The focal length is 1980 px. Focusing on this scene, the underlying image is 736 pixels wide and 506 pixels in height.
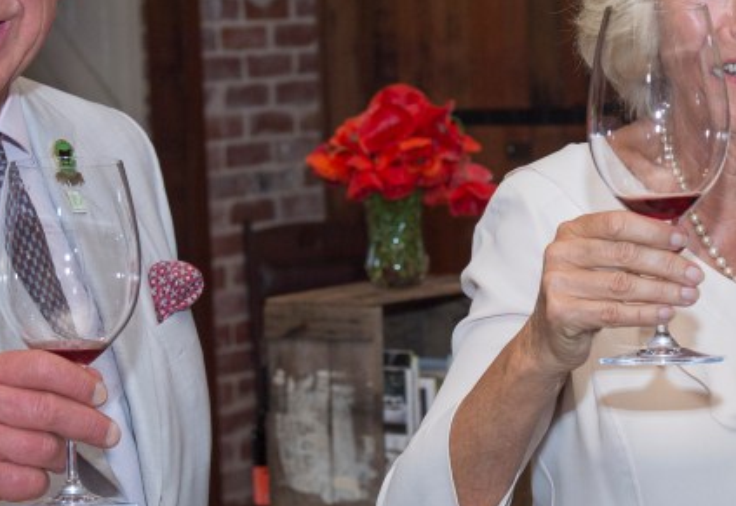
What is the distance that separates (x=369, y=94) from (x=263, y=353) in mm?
3703

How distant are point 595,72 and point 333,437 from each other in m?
1.63

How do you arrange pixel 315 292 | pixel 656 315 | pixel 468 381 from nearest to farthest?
pixel 656 315 → pixel 468 381 → pixel 315 292

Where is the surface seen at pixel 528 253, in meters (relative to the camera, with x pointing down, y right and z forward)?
(0.00, 0.16, 1.95)

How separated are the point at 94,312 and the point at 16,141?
1.75 feet

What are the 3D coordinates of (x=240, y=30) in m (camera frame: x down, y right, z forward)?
(-0.76, -0.43, 6.74)

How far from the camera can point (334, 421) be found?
3.21 meters

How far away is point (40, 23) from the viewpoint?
1.93m

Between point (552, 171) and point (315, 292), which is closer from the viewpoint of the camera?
point (552, 171)

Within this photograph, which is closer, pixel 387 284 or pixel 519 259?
pixel 519 259

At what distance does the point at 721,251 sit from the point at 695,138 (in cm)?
45

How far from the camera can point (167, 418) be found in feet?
6.32

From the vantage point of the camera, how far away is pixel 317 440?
3246 mm

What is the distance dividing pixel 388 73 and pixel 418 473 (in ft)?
17.5

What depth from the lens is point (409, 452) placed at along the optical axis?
1848 mm

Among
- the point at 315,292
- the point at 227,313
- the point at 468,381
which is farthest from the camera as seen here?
the point at 227,313

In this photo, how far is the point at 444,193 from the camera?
341 centimetres

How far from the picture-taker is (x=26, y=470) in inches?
57.3

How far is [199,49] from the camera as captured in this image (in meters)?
6.56

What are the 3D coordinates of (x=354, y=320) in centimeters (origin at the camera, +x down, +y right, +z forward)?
(11, -2, 317)

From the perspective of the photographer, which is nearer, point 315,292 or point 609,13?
point 609,13

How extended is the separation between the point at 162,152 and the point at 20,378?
5091 mm

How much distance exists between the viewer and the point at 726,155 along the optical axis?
1690mm
